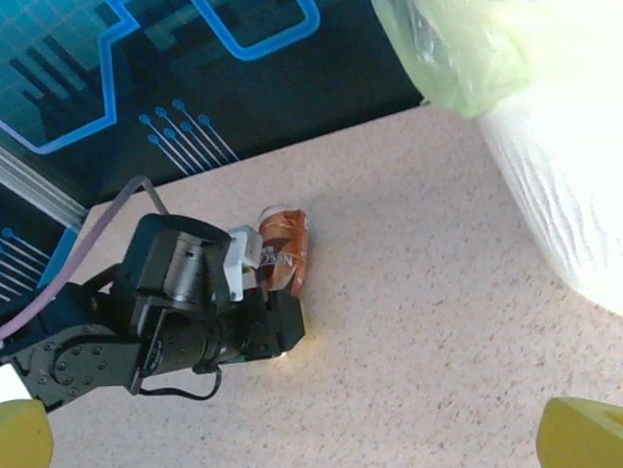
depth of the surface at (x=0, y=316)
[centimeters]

32.5 cm.

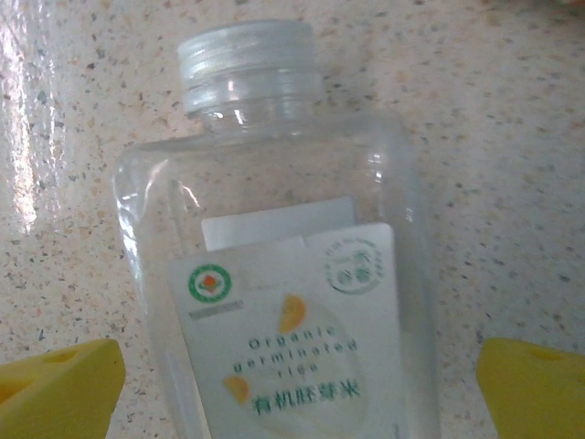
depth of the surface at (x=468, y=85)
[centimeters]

13.7 cm.

